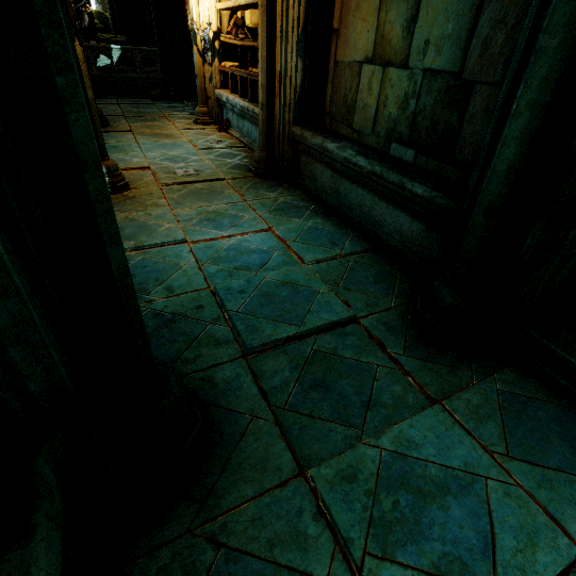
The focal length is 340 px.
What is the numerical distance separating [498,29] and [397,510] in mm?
3535

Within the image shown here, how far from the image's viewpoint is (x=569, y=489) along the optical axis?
5.80 feet

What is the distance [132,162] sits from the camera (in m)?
5.84

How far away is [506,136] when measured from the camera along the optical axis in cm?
200

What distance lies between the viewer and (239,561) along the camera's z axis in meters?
1.54

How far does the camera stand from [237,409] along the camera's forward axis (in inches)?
84.5

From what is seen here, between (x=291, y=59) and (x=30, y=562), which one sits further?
(x=291, y=59)

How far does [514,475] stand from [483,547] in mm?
459

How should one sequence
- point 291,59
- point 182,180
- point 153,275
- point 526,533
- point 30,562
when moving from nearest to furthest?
point 30,562 → point 526,533 → point 153,275 → point 291,59 → point 182,180

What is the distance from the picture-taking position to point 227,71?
7.93 m

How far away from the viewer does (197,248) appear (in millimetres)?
3755

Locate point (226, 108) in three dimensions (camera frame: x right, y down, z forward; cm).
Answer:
(-146, -429, 811)

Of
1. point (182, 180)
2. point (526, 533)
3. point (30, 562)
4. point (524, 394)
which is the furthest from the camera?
point (182, 180)

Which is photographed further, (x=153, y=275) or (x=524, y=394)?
(x=153, y=275)

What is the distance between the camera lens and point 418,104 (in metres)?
3.51

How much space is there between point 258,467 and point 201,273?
1.96 metres

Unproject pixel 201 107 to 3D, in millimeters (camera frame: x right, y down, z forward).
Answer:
(-2108, -4448, 8378)

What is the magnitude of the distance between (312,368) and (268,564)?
115 centimetres

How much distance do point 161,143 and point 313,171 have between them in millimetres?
3743

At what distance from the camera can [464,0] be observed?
2826 millimetres

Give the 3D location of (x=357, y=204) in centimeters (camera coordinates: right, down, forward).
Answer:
(90, -108, 435)

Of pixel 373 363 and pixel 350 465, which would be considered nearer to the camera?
pixel 350 465

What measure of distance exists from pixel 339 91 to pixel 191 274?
11.0 ft
